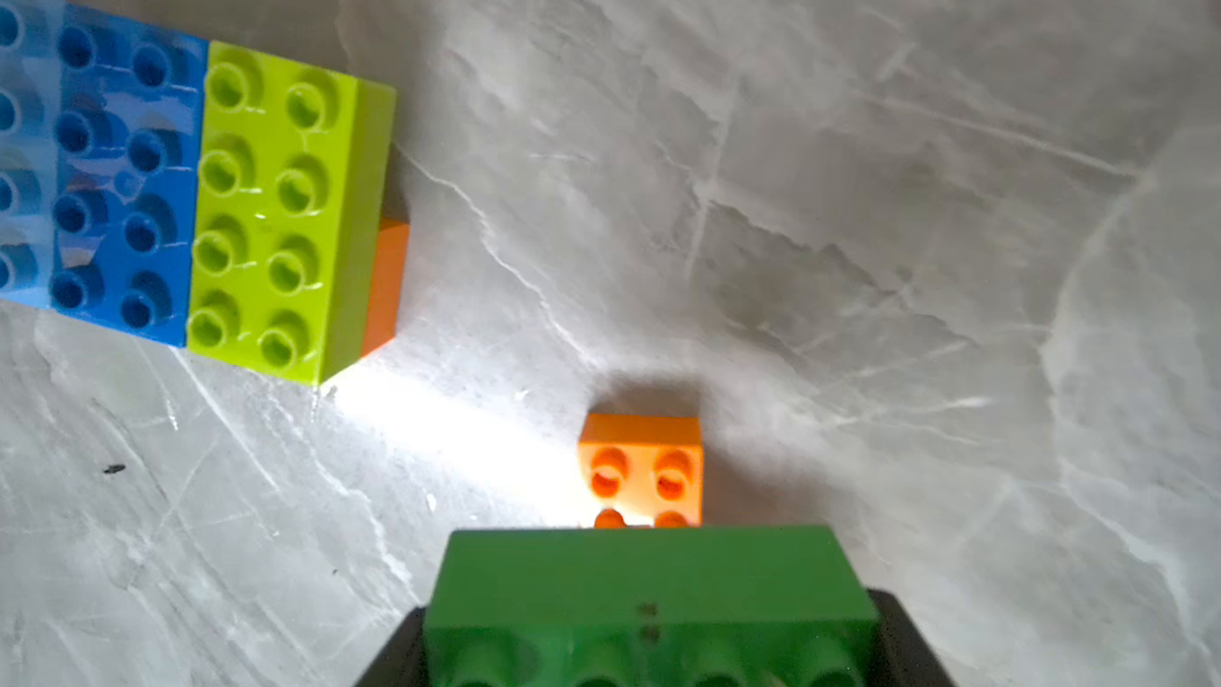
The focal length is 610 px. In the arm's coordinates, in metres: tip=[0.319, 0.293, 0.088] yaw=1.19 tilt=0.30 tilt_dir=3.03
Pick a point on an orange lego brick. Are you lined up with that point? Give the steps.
Orange lego brick: pixel (639, 455)
Where the gripper would land: (612, 642)
Gap right in the image: about 0.002 m
Gap up in the image: about 0.003 m
Image right, in the arm's axes = (cos(yaw), sin(yaw)) = (cos(1.19), sin(1.19)) = (0.372, 0.928)
Image up, in the arm's axes = (-sin(yaw), cos(yaw)) = (-0.928, 0.372)
Move = gap right * image right + gap up * image up = 0.002 * (0.372, 0.928) + 0.003 * (-0.928, 0.372) = (-0.002, 0.003) m
Goal = tip + move = (0.319, 0.293) + (-0.002, 0.003) = (0.317, 0.296) m
Length of the move = sqrt((-0.002)^2 + 0.003^2) = 0.004 m
Lined up (within 0.02 m)? 0.004 < 0.02, so yes
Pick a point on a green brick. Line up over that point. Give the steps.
Green brick: pixel (680, 639)
Where the gripper would land: (612, 642)
Gap right in the image: about 0.011 m
Gap up in the image: about 0.009 m
Image right, in the arm's axes = (cos(yaw), sin(yaw)) = (cos(1.19), sin(1.19)) = (0.372, 0.928)
Image up, in the arm's axes = (-sin(yaw), cos(yaw)) = (-0.928, 0.372)
Move = gap right * image right + gap up * image up = 0.011 * (0.372, 0.928) + 0.009 * (-0.928, 0.372) = (-0.004, 0.014) m
Goal = tip + move = (0.319, 0.293) + (-0.004, 0.014) = (0.315, 0.307) m
Length of the move = sqrt((-0.004)^2 + 0.014^2) = 0.015 m
Lined up to begin with (within 0.02 m)? 0.015 < 0.02, so yes
